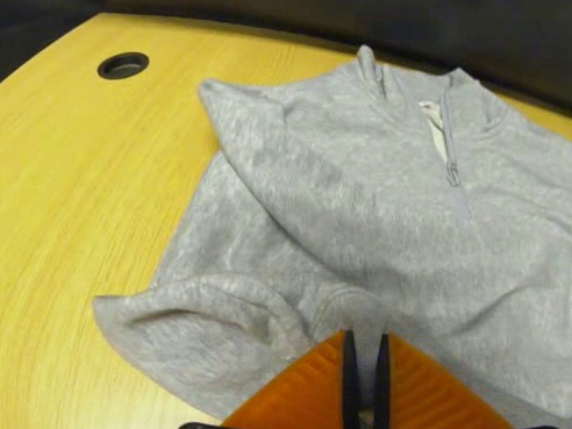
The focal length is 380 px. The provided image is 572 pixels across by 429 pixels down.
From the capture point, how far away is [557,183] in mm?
247

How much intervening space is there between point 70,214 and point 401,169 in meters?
0.23

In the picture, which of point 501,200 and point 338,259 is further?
point 501,200

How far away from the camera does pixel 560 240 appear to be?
0.20 m

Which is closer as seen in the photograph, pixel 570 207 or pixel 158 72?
pixel 570 207

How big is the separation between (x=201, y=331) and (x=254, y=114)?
0.480 feet

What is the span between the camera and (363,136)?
0.26 m

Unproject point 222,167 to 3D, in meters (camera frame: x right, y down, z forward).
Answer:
(-0.039, -0.031, 0.219)

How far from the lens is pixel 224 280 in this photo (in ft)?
0.59

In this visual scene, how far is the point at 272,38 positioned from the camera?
38.3cm

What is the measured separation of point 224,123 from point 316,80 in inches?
4.30

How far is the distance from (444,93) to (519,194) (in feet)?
0.44

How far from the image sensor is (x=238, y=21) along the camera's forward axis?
394 millimetres

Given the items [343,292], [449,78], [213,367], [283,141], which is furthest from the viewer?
[449,78]

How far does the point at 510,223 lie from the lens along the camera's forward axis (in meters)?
0.21

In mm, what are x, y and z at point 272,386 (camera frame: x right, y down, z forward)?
(-7, 61, 106)

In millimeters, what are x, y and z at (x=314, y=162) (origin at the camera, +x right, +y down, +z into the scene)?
(17, -36, 224)

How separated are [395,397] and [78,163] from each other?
26.1 cm

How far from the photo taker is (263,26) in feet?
1.29

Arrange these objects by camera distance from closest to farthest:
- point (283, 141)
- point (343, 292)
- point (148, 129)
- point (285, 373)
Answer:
point (285, 373)
point (343, 292)
point (283, 141)
point (148, 129)

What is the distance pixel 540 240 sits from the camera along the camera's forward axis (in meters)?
0.20

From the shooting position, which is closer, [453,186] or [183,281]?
[183,281]

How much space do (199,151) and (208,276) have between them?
11.8 centimetres
